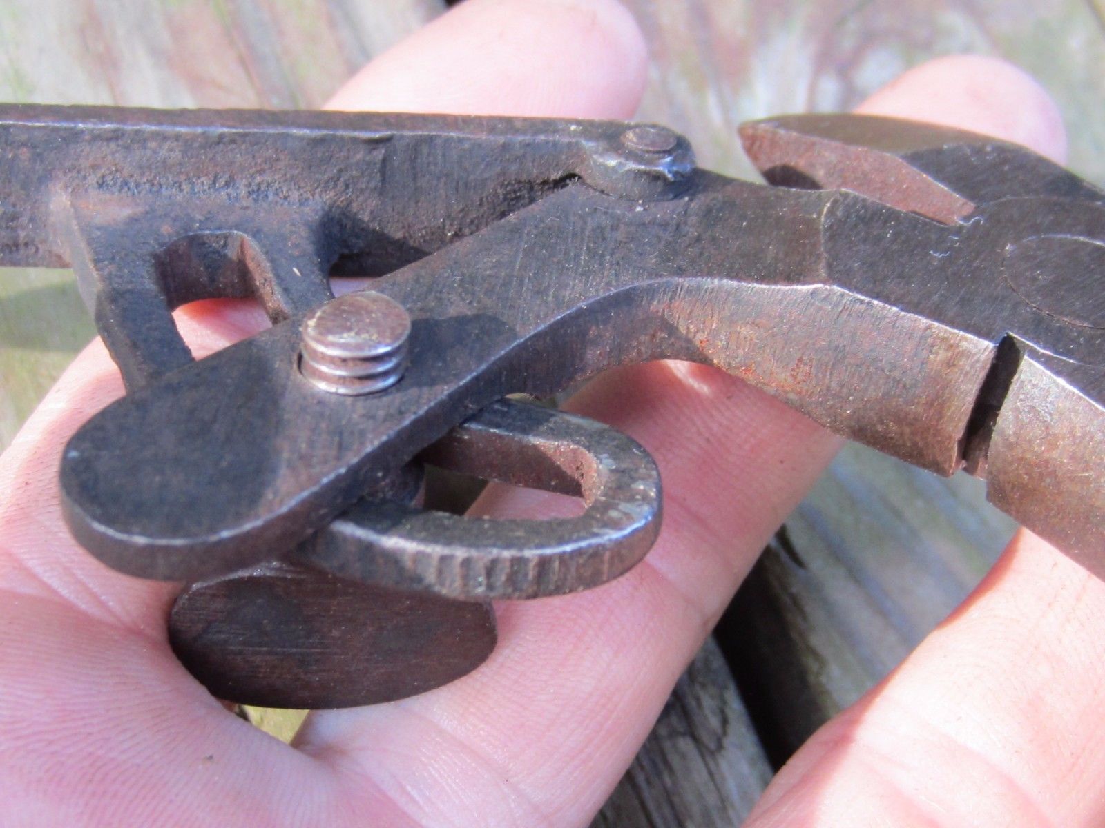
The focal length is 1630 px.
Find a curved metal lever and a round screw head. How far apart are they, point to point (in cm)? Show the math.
Curved metal lever: pixel (612, 285), depth ≈ 10.9 cm
Round screw head: pixel (355, 343), depth ≈ 9.8 cm
Gap in the image plane ≈ 1.6 cm
Depth gap = 10.9 − 9.8 = 1.1 cm
Distance = √(gap in the image plane² + depth gap²) = √(1.6² + 1.1²) = 1.9 cm
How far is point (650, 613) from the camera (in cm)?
12.9
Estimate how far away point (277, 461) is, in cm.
9.5
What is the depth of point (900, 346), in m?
0.107
